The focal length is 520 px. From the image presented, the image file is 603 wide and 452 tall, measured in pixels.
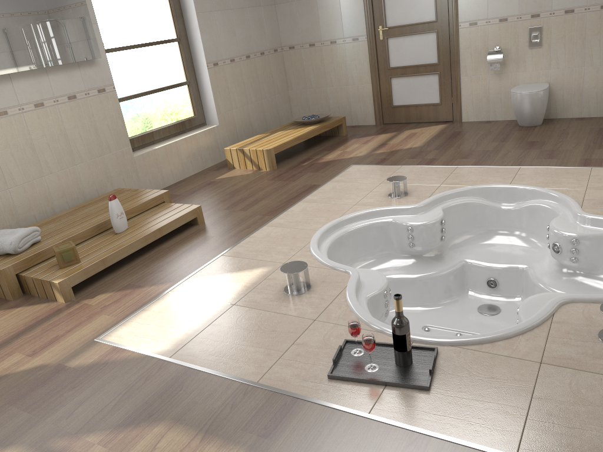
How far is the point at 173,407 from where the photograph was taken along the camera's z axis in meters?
2.07

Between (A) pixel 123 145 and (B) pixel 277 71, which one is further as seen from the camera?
(B) pixel 277 71

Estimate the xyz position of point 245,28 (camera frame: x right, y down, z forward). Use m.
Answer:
(-0.66, -2.32, 6.13)

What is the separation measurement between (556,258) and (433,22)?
350 centimetres

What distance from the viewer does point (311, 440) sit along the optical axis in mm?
1800

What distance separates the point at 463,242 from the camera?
3882 mm

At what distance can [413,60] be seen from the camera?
602 cm

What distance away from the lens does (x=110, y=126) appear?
4.64 metres

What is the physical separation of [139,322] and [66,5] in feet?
9.23

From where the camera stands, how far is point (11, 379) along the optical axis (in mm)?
2429

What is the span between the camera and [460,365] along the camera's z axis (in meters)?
2.05

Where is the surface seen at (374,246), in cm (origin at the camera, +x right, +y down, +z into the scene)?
(53, 15, 376)

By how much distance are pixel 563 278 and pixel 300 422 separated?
2.16m

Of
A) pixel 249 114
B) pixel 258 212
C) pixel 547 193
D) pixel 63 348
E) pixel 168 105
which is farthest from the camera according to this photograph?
pixel 249 114

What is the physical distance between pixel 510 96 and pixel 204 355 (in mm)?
4645

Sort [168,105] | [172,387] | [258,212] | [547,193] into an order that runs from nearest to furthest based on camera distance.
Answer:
[172,387] → [547,193] → [258,212] → [168,105]

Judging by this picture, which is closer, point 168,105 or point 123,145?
point 123,145

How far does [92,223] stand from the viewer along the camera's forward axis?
3754 millimetres

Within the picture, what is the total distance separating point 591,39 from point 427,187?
2552mm

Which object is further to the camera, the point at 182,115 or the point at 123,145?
the point at 182,115

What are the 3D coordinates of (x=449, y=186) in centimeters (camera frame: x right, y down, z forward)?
(114, -30, 401)

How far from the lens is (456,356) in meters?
2.10

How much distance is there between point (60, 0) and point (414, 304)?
3549 millimetres
